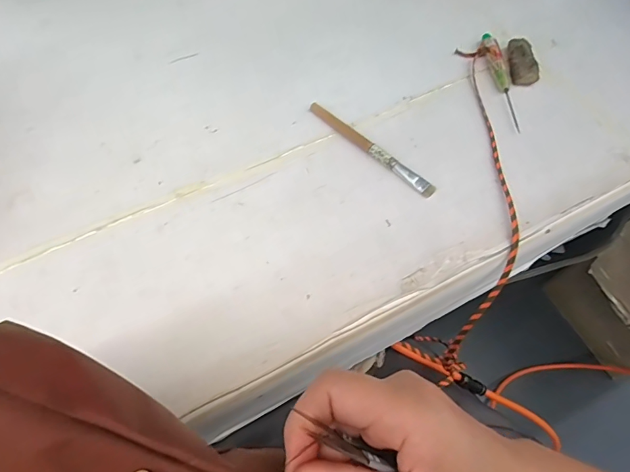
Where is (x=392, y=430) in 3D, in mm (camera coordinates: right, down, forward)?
(31, 79, 177)

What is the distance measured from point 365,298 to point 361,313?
1.1 centimetres

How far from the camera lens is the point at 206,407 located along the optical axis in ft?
0.884

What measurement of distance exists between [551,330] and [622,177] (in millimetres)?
828

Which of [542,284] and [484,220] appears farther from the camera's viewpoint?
[542,284]

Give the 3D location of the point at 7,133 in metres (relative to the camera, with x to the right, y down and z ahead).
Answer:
(-0.264, -0.088, 0.377)

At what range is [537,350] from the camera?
107.0 cm

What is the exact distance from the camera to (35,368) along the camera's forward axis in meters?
0.158

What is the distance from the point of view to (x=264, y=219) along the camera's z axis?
335 millimetres

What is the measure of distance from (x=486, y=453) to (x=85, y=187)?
0.332 metres

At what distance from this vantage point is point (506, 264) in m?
0.316

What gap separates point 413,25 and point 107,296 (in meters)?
0.380

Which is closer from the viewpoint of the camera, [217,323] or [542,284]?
[217,323]

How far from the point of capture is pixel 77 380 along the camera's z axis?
0.545ft

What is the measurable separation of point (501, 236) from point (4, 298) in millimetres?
354

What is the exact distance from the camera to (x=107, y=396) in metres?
0.167

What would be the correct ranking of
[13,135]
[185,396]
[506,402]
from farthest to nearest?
[506,402]
[13,135]
[185,396]

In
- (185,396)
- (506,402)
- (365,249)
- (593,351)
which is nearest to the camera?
(185,396)

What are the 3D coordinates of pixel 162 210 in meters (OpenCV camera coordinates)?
(-0.117, -0.020, 0.339)

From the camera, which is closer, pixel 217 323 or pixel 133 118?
pixel 217 323

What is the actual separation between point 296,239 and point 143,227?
117mm

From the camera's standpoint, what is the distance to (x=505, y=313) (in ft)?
3.586

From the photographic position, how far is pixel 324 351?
287 mm
